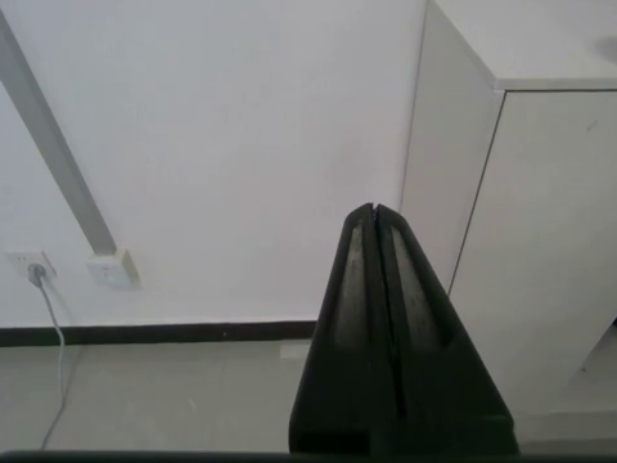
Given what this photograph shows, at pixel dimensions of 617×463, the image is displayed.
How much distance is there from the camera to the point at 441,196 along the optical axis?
1.594 ft

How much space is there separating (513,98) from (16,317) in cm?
111.0

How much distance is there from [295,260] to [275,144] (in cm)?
26.9

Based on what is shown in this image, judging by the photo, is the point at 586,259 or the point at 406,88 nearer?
the point at 586,259

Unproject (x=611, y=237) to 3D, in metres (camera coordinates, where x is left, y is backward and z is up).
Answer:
(-0.320, -0.422, -0.006)

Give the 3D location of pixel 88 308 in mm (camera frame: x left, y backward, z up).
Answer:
(489, -977, -171)

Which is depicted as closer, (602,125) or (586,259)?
(602,125)

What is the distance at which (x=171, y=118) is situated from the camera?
65.6 centimetres

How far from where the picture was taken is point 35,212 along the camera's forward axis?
790mm

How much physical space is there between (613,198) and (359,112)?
36.5cm

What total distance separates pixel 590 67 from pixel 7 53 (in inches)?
26.92

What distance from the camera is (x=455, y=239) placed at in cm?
43.8

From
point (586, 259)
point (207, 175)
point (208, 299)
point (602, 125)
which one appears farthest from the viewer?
point (208, 299)

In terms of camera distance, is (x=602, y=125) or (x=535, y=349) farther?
(x=535, y=349)

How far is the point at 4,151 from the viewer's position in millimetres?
702

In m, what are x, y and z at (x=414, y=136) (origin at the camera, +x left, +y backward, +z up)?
(-0.157, -0.618, 0.140)

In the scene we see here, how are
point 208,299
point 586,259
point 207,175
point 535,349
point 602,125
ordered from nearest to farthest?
1. point 602,125
2. point 586,259
3. point 535,349
4. point 207,175
5. point 208,299

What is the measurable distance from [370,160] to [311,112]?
0.13 meters

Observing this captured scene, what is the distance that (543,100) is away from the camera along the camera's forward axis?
1.045 feet

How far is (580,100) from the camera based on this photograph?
0.32 meters

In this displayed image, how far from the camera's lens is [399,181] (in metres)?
0.73

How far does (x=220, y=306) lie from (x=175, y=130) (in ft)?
1.45

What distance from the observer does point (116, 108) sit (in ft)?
2.12
